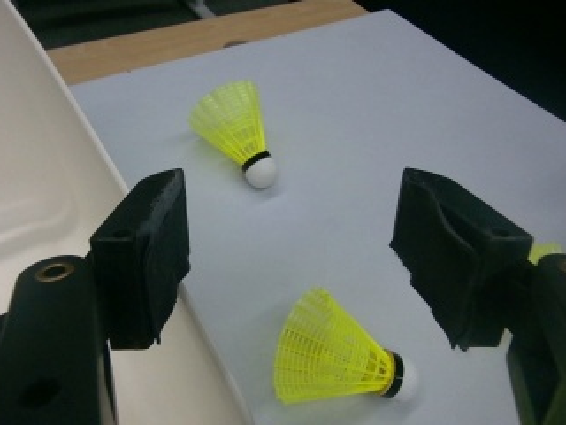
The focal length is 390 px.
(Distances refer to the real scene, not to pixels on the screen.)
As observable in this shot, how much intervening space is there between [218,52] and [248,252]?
0.871 ft

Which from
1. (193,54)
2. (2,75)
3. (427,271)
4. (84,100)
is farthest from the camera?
(193,54)

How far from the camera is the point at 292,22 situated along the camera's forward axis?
0.531 meters

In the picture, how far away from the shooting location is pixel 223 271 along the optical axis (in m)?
0.267

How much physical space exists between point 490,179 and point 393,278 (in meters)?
0.169

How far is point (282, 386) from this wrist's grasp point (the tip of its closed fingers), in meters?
0.152

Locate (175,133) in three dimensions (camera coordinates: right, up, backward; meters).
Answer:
(-0.096, 0.071, -0.341)

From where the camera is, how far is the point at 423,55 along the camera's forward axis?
510 mm

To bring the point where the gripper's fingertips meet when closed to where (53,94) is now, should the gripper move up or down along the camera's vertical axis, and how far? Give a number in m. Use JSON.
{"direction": "up", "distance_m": 0.044}

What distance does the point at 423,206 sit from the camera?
9.5 centimetres

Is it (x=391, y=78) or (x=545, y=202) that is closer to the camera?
(x=545, y=202)

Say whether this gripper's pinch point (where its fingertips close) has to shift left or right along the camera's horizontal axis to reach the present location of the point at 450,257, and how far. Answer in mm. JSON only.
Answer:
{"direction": "right", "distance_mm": 36}

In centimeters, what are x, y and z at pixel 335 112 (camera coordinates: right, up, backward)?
(5.4, 10.4, -40.2)

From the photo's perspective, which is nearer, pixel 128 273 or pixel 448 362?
pixel 128 273

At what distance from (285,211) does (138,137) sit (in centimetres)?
14.6

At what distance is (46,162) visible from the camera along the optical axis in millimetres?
239

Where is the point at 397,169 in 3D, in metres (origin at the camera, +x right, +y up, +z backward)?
(0.106, 0.041, -0.364)

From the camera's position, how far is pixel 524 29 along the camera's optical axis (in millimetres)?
590

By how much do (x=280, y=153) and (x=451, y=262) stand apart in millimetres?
276

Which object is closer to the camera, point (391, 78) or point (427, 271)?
point (427, 271)

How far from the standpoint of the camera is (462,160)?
1.278ft

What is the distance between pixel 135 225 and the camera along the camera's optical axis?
75mm

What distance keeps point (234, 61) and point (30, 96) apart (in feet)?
0.857

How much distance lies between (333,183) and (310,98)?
12.1 cm

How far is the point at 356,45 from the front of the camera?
19.52 inches

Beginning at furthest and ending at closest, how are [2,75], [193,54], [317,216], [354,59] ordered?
[354,59], [193,54], [317,216], [2,75]

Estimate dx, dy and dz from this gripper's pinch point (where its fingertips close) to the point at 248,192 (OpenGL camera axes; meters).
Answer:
(-0.029, 0.012, -0.207)
